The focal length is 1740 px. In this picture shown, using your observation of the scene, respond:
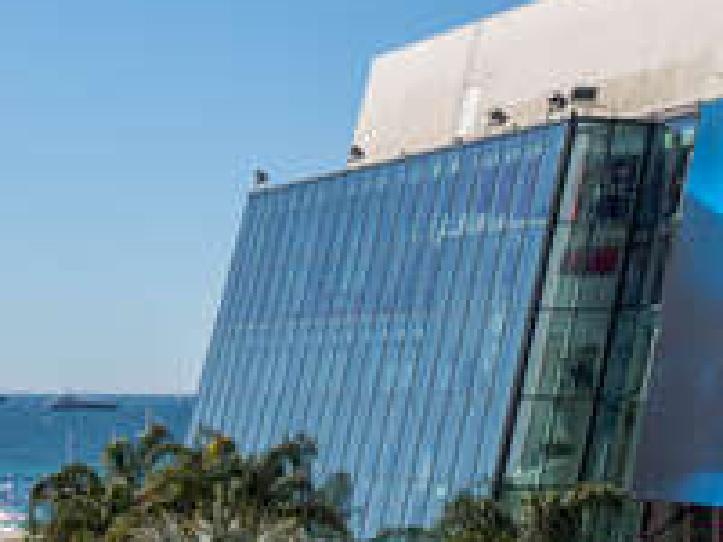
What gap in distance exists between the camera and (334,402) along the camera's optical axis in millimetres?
54970

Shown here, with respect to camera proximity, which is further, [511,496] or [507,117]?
[507,117]

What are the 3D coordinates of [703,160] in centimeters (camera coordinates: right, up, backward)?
(851, 277, -4374)

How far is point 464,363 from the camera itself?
48672 mm

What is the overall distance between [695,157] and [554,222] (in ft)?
15.6

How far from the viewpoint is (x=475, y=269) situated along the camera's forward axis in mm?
49663

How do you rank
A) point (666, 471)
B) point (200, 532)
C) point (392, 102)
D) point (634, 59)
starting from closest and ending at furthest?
point (200, 532), point (666, 471), point (634, 59), point (392, 102)

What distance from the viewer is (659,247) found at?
46345 millimetres

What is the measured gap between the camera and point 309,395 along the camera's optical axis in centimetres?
5668

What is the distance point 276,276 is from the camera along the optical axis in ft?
201

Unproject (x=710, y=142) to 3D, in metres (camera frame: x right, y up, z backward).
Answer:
(8.67, 3.21, -43.63)

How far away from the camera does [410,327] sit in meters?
52.1

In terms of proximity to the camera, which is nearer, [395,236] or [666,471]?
[666,471]

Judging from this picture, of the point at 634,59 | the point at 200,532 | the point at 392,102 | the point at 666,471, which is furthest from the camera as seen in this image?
the point at 392,102

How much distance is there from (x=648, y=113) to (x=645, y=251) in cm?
516

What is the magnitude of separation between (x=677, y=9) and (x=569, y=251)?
8149 millimetres

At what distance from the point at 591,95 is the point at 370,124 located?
1615 cm

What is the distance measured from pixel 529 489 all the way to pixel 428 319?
7.49 meters

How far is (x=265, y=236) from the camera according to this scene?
6285cm

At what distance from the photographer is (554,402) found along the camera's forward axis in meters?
46.1

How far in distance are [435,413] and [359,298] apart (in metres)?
7.30

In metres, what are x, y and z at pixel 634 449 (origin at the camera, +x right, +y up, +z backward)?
(6.96, -4.55, -45.20)
